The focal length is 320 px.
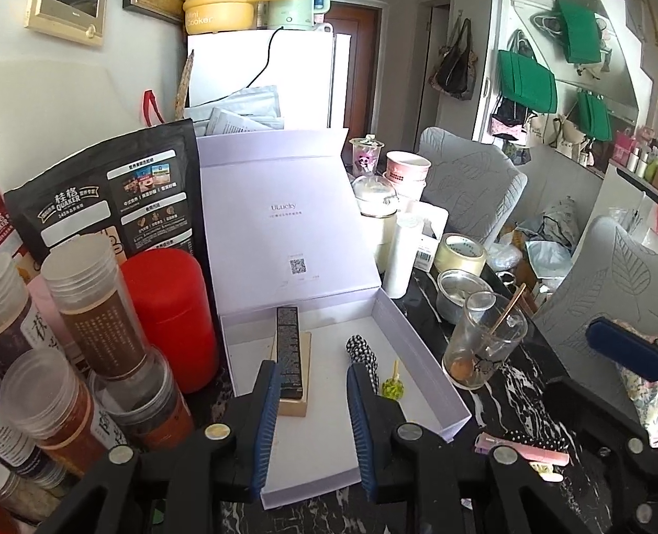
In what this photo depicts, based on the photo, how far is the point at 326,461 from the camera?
0.288m

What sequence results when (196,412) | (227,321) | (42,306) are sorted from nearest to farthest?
(42,306)
(196,412)
(227,321)

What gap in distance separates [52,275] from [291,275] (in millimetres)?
291

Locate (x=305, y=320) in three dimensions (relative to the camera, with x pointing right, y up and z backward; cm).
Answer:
(-3.1, -7.1, -42.5)

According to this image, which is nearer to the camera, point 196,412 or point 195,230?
point 196,412

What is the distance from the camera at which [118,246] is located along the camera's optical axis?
305 mm

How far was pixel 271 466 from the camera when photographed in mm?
276

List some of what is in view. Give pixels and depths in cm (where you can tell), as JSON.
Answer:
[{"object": "stick", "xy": [509, 309], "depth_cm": 35.9}, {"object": "yellow-green lollipop", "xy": [391, 387], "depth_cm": 34.3}, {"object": "tape roll", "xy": [461, 253]}, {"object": "red canister", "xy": [170, 316], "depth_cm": 26.6}, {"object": "long black carton", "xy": [289, 352], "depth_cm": 33.1}, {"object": "pink bar", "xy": [521, 449]}]

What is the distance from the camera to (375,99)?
3.470 m

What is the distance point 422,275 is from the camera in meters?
0.579

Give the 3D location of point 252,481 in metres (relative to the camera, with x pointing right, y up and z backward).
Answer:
(-0.018, -0.052, -0.063)

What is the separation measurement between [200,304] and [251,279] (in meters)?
0.101

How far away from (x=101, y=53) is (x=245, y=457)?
68.4 centimetres

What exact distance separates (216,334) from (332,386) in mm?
162

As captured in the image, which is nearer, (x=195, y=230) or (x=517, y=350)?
(x=195, y=230)

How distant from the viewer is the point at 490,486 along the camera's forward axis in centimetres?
5.6

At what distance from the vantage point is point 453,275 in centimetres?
50.3

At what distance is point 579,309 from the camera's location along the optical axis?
531mm
